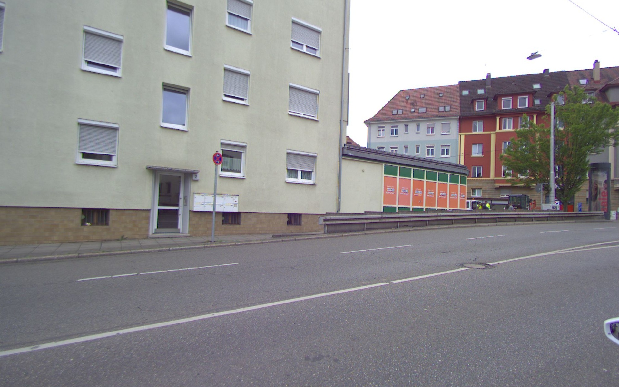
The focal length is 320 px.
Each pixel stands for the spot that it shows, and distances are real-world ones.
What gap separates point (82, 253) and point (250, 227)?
6034 mm

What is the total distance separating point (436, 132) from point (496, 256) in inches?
1785

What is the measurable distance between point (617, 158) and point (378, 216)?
147 ft

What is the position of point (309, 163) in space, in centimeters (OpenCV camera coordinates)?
(-14, -147, 1492)

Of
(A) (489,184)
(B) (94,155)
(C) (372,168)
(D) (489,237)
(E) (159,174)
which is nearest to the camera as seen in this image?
(B) (94,155)

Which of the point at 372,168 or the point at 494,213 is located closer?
the point at 372,168

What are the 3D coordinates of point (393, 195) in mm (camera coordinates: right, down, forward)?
(4596, -26, 17838)

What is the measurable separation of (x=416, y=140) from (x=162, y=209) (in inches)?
1753

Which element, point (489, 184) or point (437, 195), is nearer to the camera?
point (437, 195)

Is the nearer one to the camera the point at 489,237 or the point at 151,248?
the point at 151,248

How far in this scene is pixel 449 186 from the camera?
67.7 feet

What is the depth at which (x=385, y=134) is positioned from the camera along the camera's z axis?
5240cm

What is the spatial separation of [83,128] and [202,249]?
5.62 m

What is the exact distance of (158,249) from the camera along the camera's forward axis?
9209 millimetres

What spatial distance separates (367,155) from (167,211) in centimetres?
993

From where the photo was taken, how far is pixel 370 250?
890 centimetres

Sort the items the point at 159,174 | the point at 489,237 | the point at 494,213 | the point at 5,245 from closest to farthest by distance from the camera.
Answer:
the point at 5,245 → the point at 489,237 → the point at 159,174 → the point at 494,213

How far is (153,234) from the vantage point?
36.6 ft

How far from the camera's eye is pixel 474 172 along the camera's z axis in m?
47.6

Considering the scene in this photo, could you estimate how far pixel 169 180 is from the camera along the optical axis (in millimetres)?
15906

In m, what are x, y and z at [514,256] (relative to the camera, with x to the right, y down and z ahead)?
(5.13, 1.47, 8.03)

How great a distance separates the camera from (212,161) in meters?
10.7

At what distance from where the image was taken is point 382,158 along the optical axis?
56.9ft
